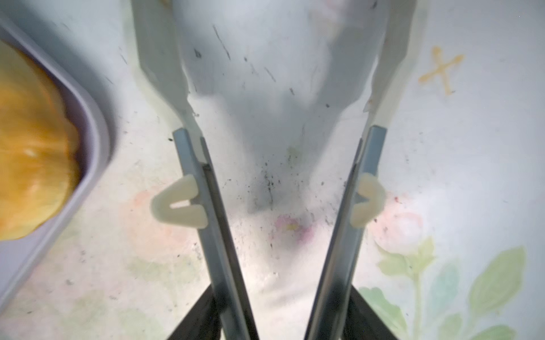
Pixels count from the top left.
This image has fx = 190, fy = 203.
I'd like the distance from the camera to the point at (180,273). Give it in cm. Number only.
13.4
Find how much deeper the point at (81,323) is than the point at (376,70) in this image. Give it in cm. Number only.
4.1
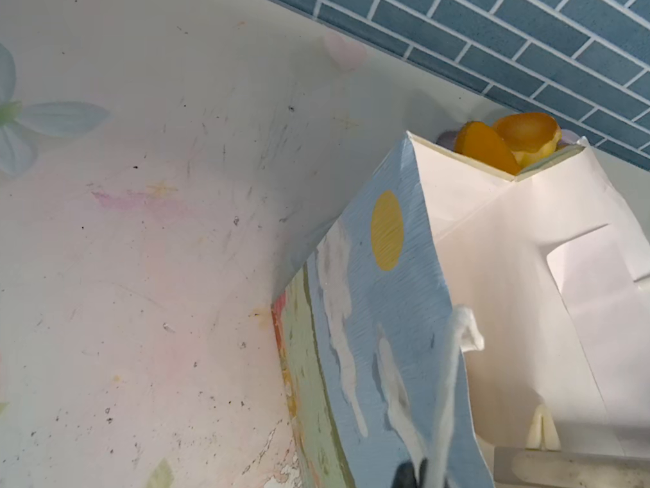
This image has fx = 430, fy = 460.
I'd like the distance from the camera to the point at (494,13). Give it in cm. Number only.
47.6
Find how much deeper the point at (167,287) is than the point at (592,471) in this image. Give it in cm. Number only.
20.2
